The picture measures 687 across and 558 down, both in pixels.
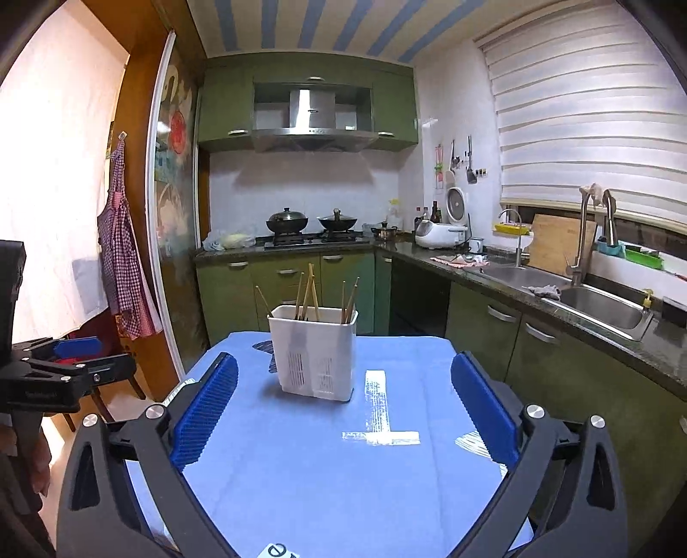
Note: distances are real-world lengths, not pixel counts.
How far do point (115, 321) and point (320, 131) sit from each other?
5.989 feet

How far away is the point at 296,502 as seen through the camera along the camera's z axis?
239mm

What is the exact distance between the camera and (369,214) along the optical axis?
2.39 metres

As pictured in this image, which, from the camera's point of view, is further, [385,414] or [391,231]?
[391,231]

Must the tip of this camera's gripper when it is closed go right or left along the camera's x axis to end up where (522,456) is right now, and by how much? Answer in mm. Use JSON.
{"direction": "right", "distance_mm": 49}

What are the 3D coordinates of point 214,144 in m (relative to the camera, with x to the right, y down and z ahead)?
(-0.970, -1.070, 1.661)

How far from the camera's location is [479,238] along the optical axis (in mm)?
1487

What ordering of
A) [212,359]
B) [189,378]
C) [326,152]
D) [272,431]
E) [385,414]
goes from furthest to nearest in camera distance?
[326,152] > [212,359] > [189,378] > [385,414] > [272,431]

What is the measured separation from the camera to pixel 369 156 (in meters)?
2.25

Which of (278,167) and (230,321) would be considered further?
(278,167)

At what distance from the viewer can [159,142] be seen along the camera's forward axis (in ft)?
3.25

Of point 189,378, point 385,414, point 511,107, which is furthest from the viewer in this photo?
point 511,107

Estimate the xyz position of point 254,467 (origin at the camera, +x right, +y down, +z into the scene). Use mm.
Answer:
(-121, 258, 290)

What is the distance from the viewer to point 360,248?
1866mm

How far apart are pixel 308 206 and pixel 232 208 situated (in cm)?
66.7

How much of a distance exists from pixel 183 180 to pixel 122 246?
706 millimetres

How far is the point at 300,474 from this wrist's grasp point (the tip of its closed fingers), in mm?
276

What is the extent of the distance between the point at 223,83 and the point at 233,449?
2218mm

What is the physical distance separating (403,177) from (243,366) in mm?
2230

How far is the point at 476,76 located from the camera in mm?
1211

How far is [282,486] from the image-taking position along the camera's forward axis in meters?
0.26

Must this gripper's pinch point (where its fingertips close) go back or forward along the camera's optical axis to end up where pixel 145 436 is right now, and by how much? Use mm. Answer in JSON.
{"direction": "back", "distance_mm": 76}

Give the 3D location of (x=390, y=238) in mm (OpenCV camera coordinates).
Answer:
(397, -366, 2091)

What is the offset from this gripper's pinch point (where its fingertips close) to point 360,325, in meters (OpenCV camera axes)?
(0.152, 0.293, 1.921)

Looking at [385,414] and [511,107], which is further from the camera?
[511,107]

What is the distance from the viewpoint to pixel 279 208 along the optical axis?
85.68 inches

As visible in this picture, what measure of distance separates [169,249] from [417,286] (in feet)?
4.51
